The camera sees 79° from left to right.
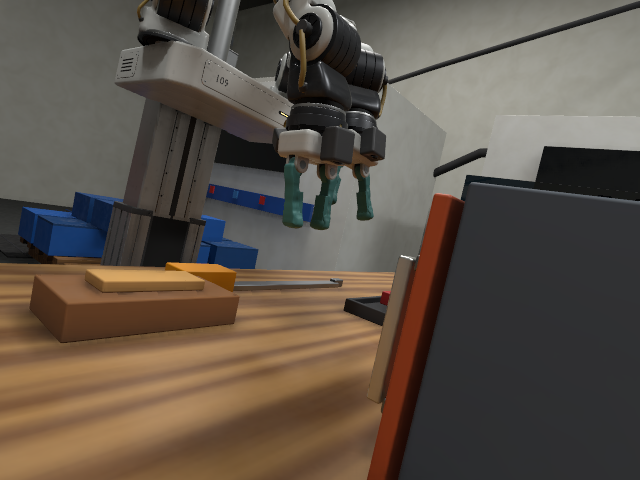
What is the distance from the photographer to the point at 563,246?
0.16 m

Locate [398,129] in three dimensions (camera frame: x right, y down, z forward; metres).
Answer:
(0.910, -1.281, 4.480)

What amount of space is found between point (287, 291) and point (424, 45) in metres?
7.45

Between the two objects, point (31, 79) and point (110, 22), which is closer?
point (31, 79)

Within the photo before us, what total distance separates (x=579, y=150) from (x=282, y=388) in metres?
3.36

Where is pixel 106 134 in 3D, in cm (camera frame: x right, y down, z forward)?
(-466.8, -230.7, 845.1)

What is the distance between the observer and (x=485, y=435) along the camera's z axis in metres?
0.18

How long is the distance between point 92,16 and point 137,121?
6.983 feet

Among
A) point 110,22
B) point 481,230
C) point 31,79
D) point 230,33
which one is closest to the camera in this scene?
point 481,230

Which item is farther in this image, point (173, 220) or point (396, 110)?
point (396, 110)

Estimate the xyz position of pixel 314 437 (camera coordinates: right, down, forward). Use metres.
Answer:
(-0.004, 0.134, 0.262)

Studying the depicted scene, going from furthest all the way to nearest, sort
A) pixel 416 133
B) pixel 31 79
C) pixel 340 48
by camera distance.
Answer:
pixel 31 79
pixel 416 133
pixel 340 48

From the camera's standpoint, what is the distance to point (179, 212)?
106.2 cm

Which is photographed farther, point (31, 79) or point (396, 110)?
point (31, 79)

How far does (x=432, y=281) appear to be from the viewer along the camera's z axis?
7.68 inches

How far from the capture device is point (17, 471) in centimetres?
18.3

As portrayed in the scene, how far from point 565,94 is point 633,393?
6713 millimetres

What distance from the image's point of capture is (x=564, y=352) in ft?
0.53

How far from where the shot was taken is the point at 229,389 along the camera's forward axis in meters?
0.30

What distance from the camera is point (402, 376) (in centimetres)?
19.9

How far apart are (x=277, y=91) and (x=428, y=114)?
249.63 inches

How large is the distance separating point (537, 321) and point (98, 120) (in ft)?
32.12

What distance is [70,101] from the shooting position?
7.81 m
